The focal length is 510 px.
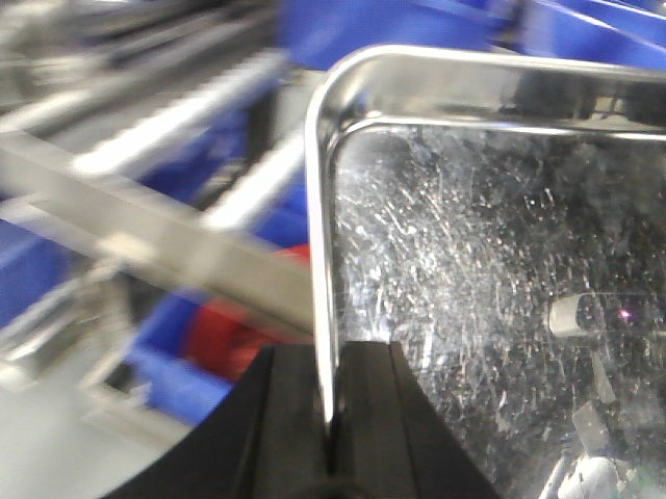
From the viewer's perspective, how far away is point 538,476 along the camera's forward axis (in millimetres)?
154

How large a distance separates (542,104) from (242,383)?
16.1 centimetres

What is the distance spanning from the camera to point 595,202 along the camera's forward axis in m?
0.181

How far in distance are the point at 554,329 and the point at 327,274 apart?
0.082m

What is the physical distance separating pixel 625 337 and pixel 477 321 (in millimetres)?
60

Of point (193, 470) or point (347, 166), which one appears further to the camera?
point (347, 166)

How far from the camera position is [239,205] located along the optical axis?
20.35 inches

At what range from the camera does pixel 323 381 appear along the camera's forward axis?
0.102 m

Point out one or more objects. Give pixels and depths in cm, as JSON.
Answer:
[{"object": "silver tray", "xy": [489, 291], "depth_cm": 16.3}]

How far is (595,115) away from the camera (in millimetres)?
201

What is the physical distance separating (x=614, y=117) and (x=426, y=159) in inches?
3.63

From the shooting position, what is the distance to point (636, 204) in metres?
0.195

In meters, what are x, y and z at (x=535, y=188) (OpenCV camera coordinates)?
(0.073, -0.013, 0.177)

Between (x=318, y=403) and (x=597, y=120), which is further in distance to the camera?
(x=597, y=120)

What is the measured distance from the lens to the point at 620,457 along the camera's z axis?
6.49 inches

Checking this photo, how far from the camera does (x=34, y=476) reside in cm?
105.5

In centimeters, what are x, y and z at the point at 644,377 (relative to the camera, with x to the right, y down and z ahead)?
(11.3, 5.3, 18.0)
